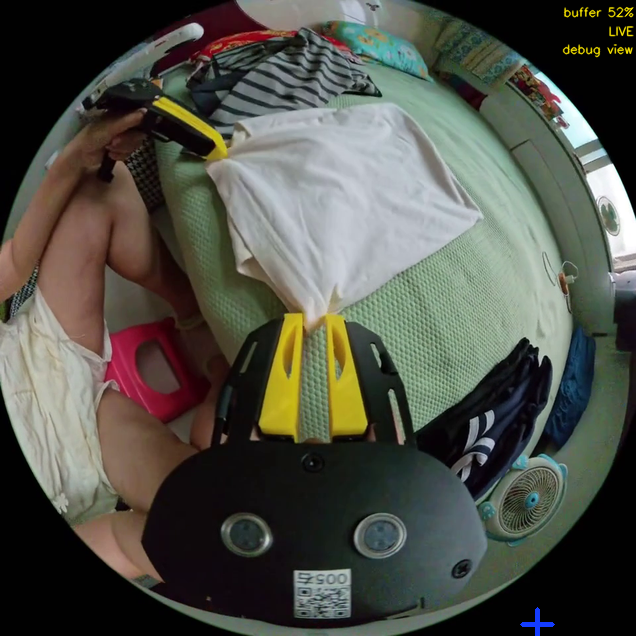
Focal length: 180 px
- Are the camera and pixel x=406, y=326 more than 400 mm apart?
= nope
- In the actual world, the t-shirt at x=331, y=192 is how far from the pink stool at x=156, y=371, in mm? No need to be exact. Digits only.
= 707
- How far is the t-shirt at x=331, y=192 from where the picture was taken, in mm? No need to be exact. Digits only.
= 176
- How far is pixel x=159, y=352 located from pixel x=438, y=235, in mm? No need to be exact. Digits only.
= 779
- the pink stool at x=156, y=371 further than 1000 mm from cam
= nope
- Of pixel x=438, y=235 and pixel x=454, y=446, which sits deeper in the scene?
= pixel x=438, y=235
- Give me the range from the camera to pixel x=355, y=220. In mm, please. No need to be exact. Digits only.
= 184
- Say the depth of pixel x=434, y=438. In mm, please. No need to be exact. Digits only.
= 176
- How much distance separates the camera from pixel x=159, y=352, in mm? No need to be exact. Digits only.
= 477
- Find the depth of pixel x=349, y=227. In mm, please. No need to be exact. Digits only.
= 182
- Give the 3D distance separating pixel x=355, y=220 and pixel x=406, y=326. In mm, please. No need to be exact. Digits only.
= 131
